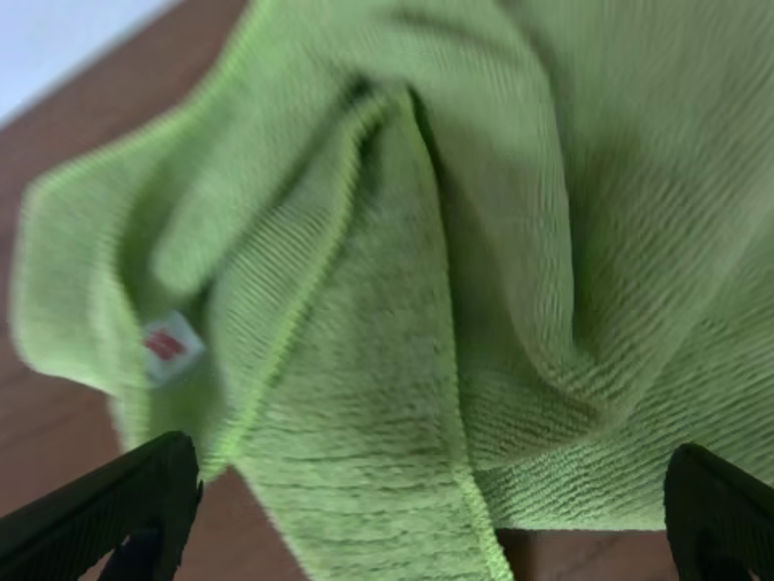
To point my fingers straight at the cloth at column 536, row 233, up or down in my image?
up
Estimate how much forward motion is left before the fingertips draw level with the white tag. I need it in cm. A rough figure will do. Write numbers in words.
six centimetres
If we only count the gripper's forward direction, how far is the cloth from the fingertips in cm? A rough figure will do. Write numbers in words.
five centimetres
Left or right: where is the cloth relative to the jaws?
right
